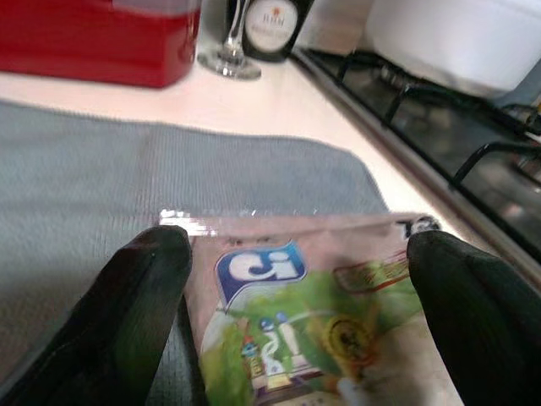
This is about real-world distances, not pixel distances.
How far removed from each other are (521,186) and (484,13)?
152 millimetres

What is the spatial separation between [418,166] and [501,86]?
6.35 inches

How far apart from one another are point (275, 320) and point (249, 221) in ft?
0.198

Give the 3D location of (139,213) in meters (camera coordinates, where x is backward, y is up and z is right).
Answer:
(-0.153, -0.003, -0.059)

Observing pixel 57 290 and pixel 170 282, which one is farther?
pixel 57 290

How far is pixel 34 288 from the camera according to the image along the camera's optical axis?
0.116 metres

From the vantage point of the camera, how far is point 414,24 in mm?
327

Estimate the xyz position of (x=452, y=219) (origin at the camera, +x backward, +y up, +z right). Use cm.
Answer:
(-23.4, -0.9, 12.3)

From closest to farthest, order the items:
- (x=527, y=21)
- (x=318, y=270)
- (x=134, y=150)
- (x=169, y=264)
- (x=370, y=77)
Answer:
(x=169, y=264), (x=318, y=270), (x=134, y=150), (x=527, y=21), (x=370, y=77)

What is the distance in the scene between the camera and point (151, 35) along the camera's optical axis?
231 mm

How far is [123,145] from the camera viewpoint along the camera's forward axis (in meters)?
0.195

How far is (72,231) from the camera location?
0.137 metres

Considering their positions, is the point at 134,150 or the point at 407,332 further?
the point at 134,150

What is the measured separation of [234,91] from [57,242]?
218mm

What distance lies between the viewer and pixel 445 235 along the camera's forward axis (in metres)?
0.089

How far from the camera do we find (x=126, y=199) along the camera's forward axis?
15.9cm

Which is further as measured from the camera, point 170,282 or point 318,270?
point 318,270

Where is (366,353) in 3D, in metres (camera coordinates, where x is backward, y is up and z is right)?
(-0.103, -0.044, 0.028)

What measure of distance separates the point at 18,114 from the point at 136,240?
0.540ft

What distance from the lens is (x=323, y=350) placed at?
10.2cm

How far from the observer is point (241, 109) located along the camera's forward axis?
0.930 feet

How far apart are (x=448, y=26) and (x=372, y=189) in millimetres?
195

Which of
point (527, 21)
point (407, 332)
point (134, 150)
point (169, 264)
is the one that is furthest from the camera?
point (527, 21)
